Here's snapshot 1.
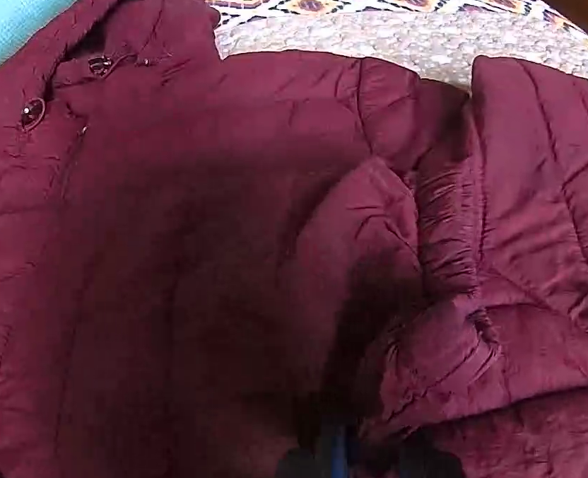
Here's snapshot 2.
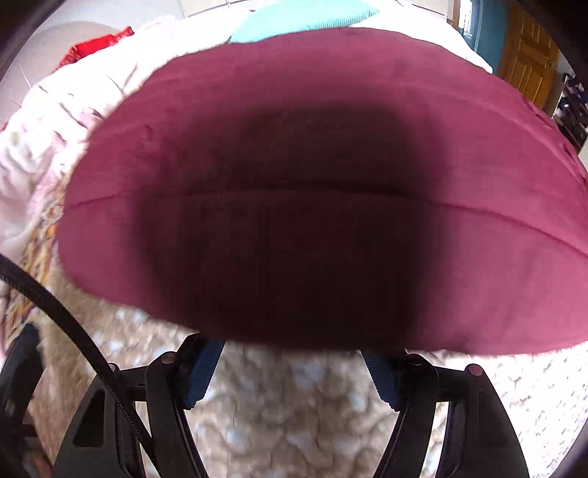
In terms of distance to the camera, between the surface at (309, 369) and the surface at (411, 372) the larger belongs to the surface at (309, 369).
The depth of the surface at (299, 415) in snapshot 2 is 10.2 cm.
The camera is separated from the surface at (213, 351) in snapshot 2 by 9.3 cm.
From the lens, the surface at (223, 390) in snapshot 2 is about 11.1 cm away.
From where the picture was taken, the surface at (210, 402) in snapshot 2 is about 10.7 cm away.
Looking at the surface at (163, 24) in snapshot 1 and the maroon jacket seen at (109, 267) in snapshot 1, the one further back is the surface at (163, 24) in snapshot 1.
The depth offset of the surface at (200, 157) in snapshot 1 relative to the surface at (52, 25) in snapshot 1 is -9.7 cm.
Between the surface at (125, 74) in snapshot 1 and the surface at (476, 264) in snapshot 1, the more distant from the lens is the surface at (125, 74) in snapshot 1.
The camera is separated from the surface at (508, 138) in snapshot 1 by 19.7 cm.
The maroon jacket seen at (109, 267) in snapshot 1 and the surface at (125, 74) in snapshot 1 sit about 15.4 cm from each other.
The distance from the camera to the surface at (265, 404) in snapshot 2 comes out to 10.7 cm.
